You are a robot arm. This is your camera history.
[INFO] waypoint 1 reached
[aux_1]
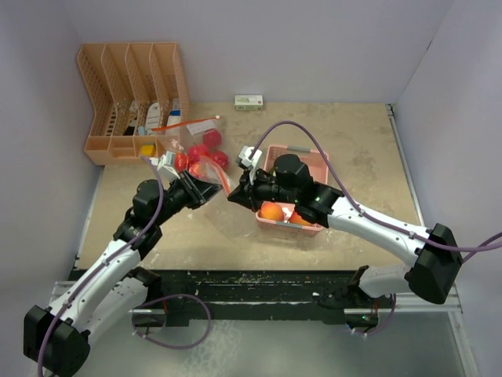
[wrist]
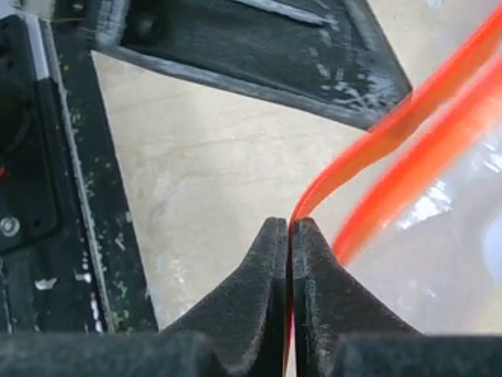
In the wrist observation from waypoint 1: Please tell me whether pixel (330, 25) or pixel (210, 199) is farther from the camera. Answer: pixel (210, 199)
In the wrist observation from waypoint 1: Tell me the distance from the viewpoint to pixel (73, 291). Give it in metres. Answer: 0.414 m
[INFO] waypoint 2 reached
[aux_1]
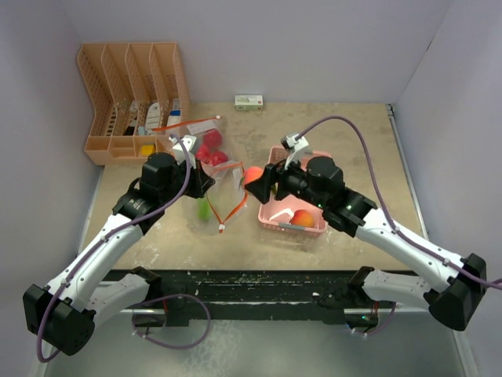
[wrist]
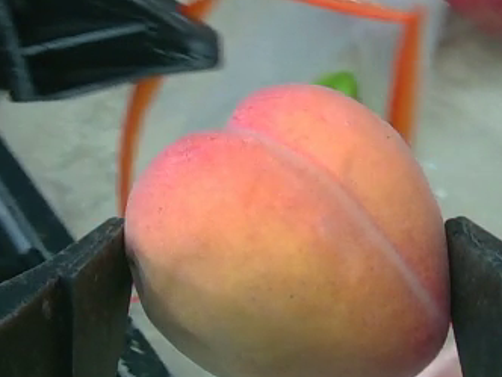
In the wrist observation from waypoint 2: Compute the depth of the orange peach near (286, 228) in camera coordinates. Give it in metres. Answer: 0.113 m
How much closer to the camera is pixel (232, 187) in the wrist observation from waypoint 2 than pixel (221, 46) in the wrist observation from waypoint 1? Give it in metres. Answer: 0.039 m
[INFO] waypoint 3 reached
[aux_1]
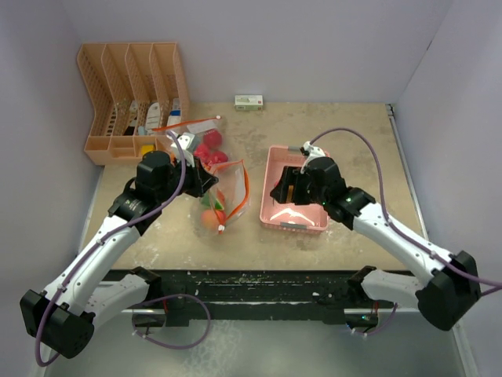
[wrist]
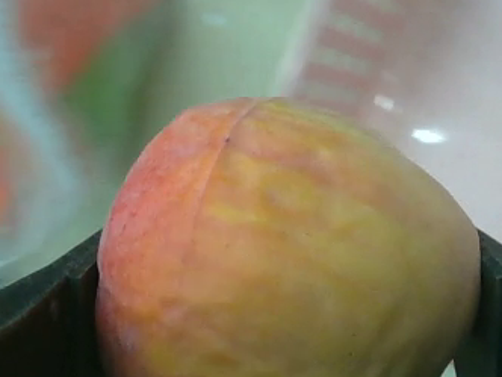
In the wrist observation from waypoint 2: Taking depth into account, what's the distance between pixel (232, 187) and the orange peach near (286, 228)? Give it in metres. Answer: 0.014 m
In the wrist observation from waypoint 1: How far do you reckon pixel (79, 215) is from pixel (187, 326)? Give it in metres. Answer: 0.367 m
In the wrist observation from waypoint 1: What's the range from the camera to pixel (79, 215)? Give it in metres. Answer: 0.432 m
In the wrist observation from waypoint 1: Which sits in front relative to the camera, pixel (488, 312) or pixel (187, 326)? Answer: pixel (187, 326)
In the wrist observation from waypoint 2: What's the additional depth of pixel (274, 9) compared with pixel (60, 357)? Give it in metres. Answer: 0.426 m
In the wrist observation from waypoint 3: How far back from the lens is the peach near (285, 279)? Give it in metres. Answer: 0.093 m
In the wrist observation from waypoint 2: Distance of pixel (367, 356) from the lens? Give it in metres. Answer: 0.117 m
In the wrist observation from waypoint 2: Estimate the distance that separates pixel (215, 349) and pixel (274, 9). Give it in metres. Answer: 0.448 m
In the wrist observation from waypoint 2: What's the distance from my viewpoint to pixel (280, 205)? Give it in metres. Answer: 0.115 m
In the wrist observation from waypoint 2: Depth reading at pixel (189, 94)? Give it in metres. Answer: 0.539 m
